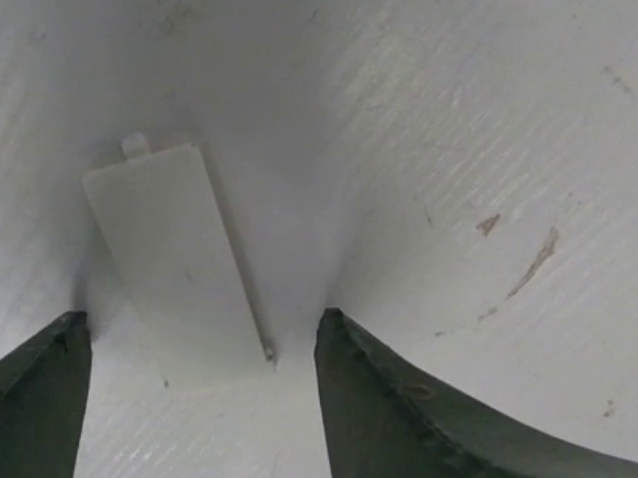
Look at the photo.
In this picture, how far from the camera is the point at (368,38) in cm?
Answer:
Roughly 12 centimeters.
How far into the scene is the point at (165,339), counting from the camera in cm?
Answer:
Roughly 15 centimeters.
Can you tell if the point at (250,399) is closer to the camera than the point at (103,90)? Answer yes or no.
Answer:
No.
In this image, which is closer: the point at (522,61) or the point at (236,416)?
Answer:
The point at (522,61).
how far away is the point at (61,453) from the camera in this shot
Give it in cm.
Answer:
Roughly 11 centimeters.
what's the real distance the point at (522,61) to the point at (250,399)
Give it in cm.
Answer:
Roughly 10 centimeters.
